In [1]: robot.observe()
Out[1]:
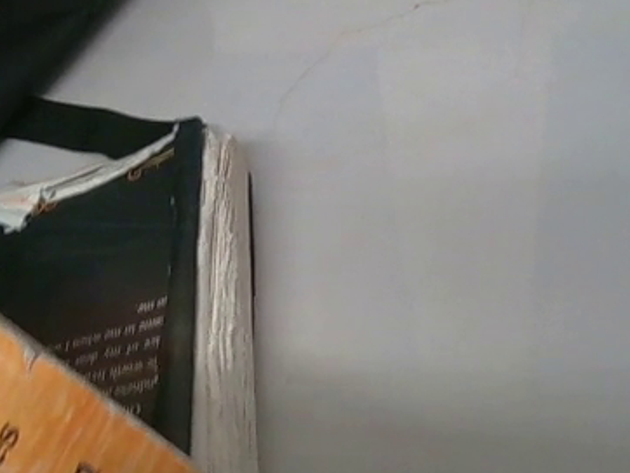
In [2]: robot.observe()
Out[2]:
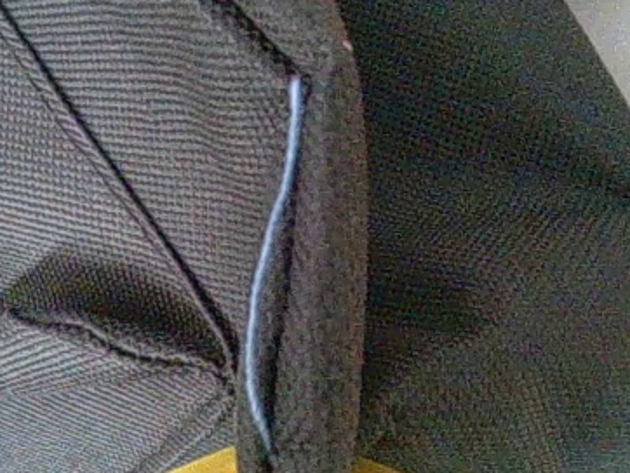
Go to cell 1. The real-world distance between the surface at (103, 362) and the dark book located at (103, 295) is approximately 2.5 centimetres.
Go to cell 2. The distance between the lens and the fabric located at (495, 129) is 10.1 centimetres.
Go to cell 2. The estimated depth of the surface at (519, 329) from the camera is 9.9 centimetres.
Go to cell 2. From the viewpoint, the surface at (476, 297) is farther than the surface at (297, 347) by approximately 3.1 centimetres.
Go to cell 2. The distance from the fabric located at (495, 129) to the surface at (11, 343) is 8.5 centimetres.
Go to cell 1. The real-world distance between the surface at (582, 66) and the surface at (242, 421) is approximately 18.2 centimetres.
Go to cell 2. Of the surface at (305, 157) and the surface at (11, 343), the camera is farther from the surface at (11, 343).
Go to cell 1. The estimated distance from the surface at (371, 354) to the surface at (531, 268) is 5.4 centimetres.
